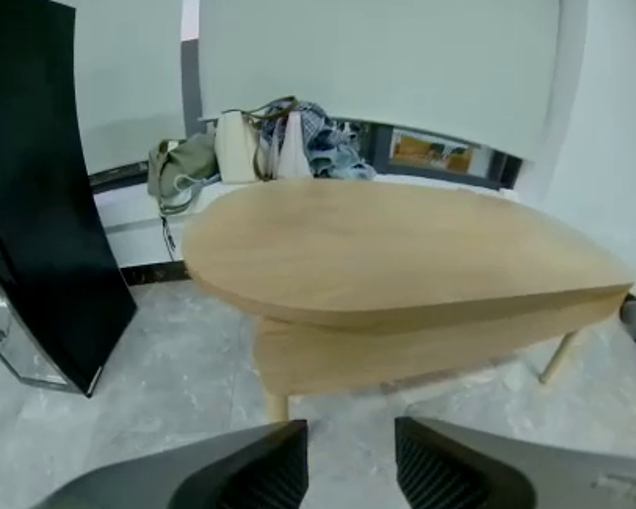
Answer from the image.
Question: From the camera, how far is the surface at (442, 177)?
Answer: 119.9cm.

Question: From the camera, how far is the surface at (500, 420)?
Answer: 40.7cm.

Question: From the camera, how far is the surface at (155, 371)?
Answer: 56.7cm.

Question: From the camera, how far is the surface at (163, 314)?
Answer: 79.5cm.

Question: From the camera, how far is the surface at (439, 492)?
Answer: 4.7cm.

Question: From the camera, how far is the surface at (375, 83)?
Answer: 88.8cm.

